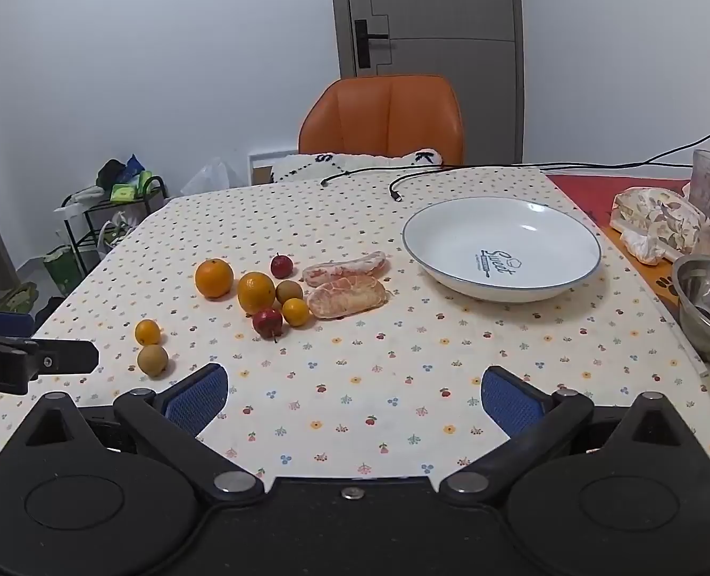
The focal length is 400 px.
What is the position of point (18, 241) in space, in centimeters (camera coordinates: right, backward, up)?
(-243.7, -209.0, 30.7)

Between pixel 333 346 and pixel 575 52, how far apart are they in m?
1.452

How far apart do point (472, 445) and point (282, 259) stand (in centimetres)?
27.7

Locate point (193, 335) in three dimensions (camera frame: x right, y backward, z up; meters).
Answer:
(-0.152, -0.352, -0.046)

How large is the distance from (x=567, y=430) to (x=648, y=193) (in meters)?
0.483

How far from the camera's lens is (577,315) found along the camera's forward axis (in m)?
0.322

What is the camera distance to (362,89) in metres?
1.055

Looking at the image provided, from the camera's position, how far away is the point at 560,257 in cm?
38.5

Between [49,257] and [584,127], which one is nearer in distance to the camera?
[584,127]

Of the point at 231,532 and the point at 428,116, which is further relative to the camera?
the point at 428,116

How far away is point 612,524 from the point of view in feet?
0.134

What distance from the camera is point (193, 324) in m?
0.367

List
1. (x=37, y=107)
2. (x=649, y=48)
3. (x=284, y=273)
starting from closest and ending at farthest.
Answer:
(x=284, y=273) < (x=649, y=48) < (x=37, y=107)

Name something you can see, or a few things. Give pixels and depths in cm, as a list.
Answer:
- white plate (501, 247): 42.6 cm
- bench (394, 389): 28.0 cm

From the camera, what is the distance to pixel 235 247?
1.650 ft

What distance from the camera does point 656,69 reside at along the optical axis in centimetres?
70.8

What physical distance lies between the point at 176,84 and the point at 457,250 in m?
1.861

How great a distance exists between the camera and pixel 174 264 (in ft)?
1.575
